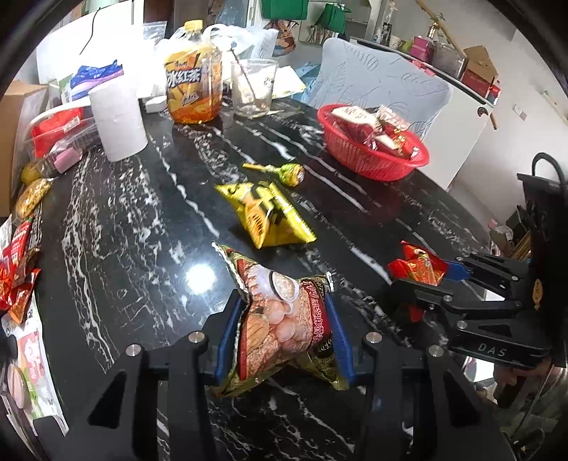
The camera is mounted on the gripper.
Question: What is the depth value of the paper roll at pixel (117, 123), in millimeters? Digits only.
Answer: 211

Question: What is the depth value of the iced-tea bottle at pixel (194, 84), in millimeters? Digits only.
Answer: 265

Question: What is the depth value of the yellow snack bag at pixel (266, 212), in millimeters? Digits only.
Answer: 162

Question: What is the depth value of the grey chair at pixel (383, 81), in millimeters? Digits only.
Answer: 478

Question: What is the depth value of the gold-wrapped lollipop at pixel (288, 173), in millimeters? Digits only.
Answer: 231

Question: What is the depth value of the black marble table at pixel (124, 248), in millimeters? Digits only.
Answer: 174

